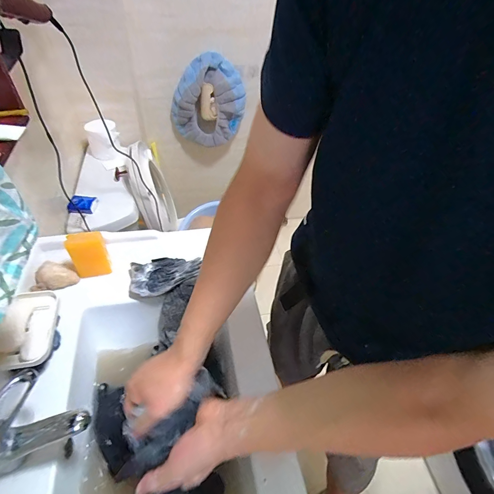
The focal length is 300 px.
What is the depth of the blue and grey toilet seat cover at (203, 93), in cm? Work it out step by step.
Edges: (208, 51), (208, 147)
True size: about 41.9 cm
Size in pixels = 147 - 51 = 96 px
Depth = focal length * true size / size in pixels = 300 * 41.9 / 96 = 130.9 cm
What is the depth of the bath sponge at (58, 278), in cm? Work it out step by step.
Edges: (34, 278), (79, 277)
True size: about 9.3 cm
Size in pixels = sqrt((79 - 34)^2 + (278 - 277)^2) = 45 px
Depth = focal length * true size / size in pixels = 300 * 9.3 / 45 = 62.0 cm
